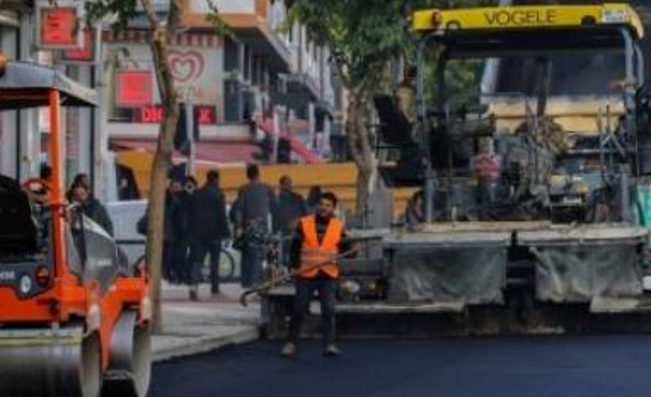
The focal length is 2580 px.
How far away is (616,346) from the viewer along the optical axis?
77.8 feet

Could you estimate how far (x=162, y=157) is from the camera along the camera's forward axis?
2689 cm

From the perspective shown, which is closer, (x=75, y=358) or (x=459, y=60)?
(x=75, y=358)

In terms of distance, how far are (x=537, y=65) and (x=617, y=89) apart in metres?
0.86

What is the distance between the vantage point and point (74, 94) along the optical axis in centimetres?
1724

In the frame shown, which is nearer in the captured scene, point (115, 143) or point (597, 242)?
point (597, 242)

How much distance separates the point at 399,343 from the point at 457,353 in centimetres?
191

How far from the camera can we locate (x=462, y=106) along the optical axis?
26.3 m

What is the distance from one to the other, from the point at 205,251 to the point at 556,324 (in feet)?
37.9

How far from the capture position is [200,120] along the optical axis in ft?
198

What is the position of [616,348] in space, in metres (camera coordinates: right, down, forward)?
(2.64, 1.36, 23.42)

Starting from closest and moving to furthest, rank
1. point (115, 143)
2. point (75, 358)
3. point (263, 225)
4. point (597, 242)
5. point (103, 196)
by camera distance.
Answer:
point (75, 358), point (597, 242), point (263, 225), point (103, 196), point (115, 143)

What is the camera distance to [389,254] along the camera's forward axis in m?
25.5

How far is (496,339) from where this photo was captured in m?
25.3

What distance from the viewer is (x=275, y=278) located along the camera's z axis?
26659mm

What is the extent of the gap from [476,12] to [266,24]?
38063mm

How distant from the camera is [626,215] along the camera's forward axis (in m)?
25.7

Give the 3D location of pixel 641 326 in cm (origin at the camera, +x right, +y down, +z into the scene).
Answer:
(318, 129, 2591)

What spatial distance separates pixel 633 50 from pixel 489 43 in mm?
1460

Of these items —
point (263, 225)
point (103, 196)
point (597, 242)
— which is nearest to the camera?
point (597, 242)

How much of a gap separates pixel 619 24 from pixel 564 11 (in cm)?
57

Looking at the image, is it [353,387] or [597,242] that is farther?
[597,242]

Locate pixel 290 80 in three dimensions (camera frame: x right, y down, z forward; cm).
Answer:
(-105, -355, 7800)
